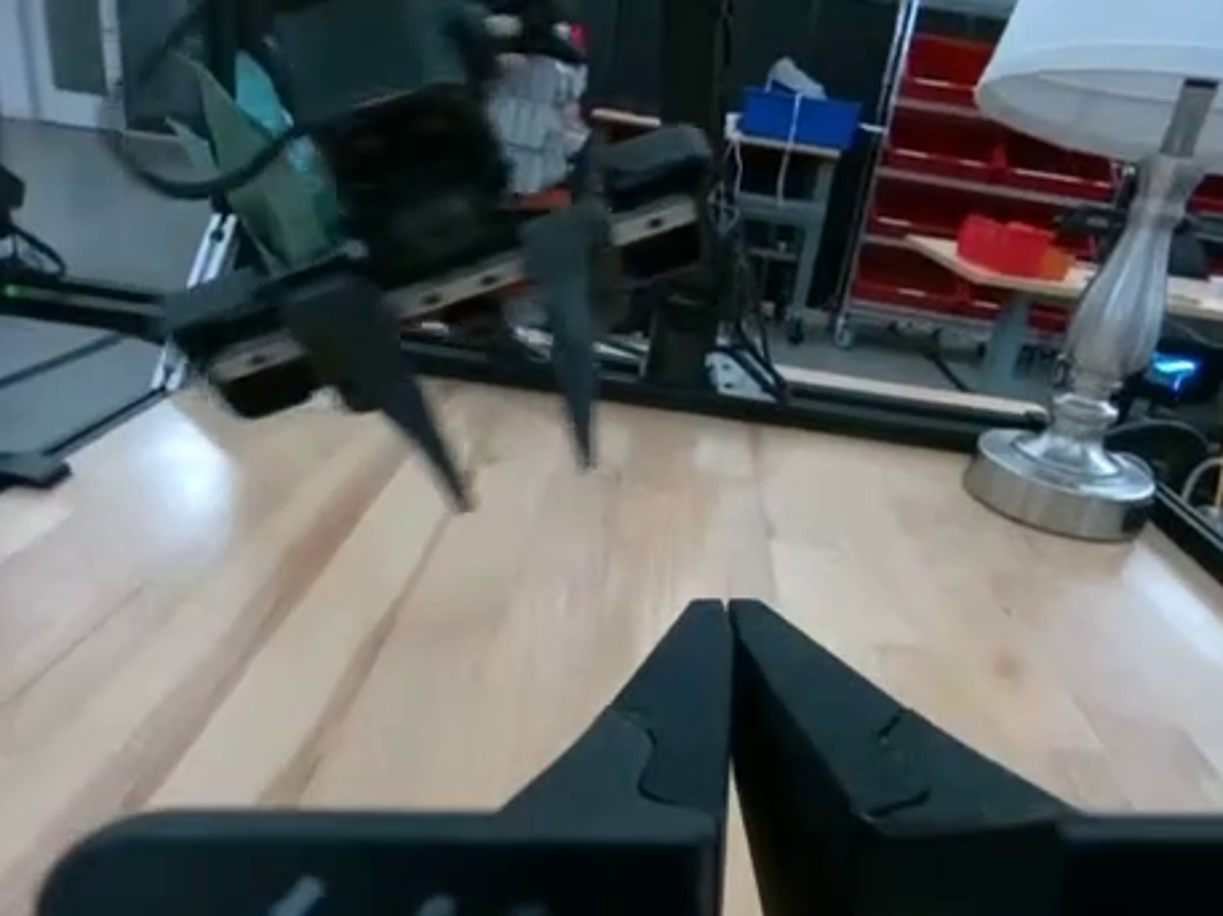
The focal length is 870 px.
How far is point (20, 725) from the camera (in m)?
0.310
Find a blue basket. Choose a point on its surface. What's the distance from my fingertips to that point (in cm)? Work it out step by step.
Where the fingertips would meet: at (722, 633), depth ≈ 10.9 cm
Blue basket: at (815, 121), depth ≈ 379.2 cm
Forward = object depth − fingertip depth = 379.2 − 10.9 = 368.3 cm
Right of the fingertips ≈ 76.9 cm
Down from the fingertips ≈ -161.9 cm
Distance = √(forward² + right² + down²) = √(368.3² + 76.9² + (-161.9)²) = 409.6 cm
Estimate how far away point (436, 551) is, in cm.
46.0
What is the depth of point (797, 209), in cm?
397.9
